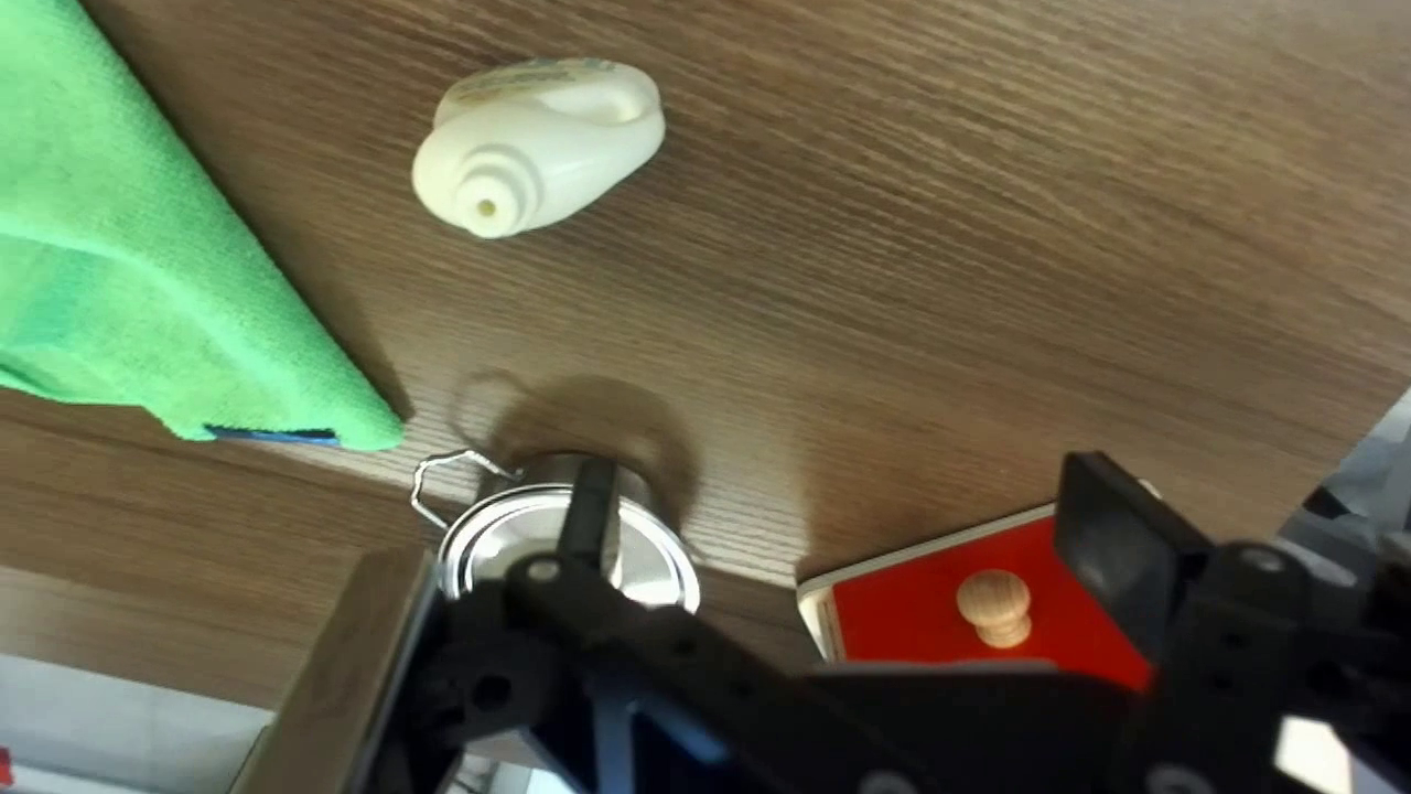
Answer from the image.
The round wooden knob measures two centimetres across.
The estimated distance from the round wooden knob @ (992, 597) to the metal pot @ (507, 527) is eighteen centimetres.
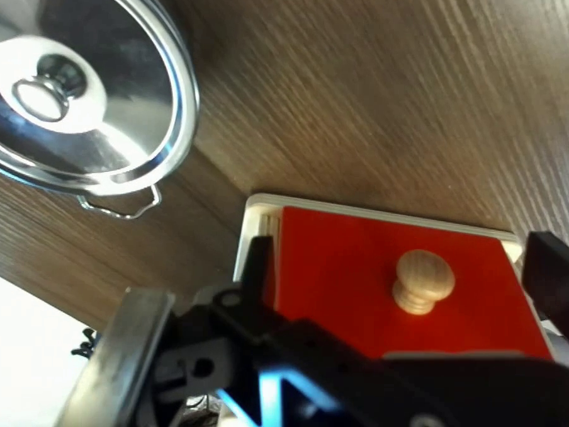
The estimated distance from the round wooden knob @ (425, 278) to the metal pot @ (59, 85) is fifteen centimetres.
